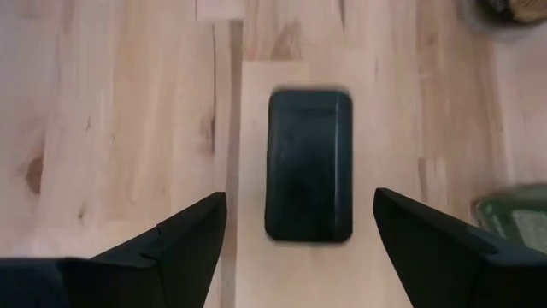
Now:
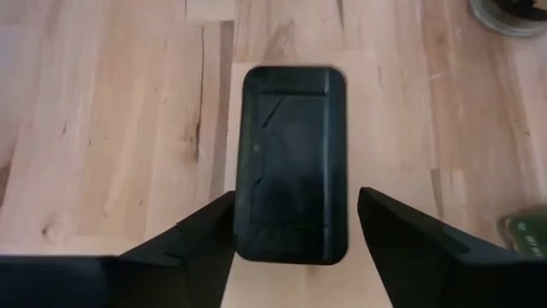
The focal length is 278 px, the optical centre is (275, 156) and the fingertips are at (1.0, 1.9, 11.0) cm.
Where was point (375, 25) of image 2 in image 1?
[374, 25]
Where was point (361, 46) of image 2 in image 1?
[361, 45]
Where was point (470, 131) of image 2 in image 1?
[453, 125]
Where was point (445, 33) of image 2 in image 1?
[436, 34]
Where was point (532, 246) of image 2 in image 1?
[497, 225]
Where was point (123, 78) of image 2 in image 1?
[140, 75]
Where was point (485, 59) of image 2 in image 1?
[470, 59]
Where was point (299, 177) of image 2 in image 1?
[315, 176]
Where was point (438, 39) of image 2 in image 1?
[429, 40]
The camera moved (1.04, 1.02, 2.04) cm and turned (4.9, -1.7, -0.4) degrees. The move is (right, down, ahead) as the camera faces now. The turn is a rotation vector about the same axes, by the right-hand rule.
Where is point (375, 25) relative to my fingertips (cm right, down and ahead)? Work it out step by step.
In image 1: (374, 25)
Lens distortion: small
Corrected for the turn = (374, 25) rotated by (-4.9, 1.7, 0.4) degrees = (381, 52)
Parallax in y = 52 - 25 = 27 px
Pixels from centre = 52 - 156 = -104 px
Depth = (focal length * move down - pixels from centre * move ahead) / parallax = (278 * 1.02 - (-104) * 2.04) / 27 = (283.56 - (-212.16)) / 27 = 495.72 / 27 = 18.4 cm
Right of the camera ≈ 6.7 cm
Down from the camera ≈ -8.8 cm
From the fingertips = (right, down, depth) - fingertips = (6.7, -8.8, 18.4) - (1.0, 1.9, 11.0) = (5.7, -10.7, 7.4) cm
If I closed now, would that point be between the fingertips? no
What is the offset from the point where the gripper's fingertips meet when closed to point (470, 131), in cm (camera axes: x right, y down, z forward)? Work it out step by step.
In image 1: (453, 125)
Lens distortion: small
Corrected for the turn = (453, 125) rotated by (-4.9, 1.7, 0.4) degrees = (464, 150)
Parallax in y = 150 - 131 = 19 px
Pixels from centre = 150 - 156 = -6 px
Depth = (focal length * move down - pixels from centre * move ahead) / parallax = (278 * 1.02 - (-6) * 2.04) / 19 = (283.56 - (-12.24)) / 19 = 295.8 / 19 = 15.6 cm
Right of the camera ≈ 11.1 cm
Down from the camera ≈ -1.5 cm
From the fingertips = (right, down, depth) - fingertips = (11.1, -1.5, 15.6) - (1.0, 1.9, 11.0) = (10.1, -3.4, 4.6) cm
If I closed now, would that point be between the fingertips? no
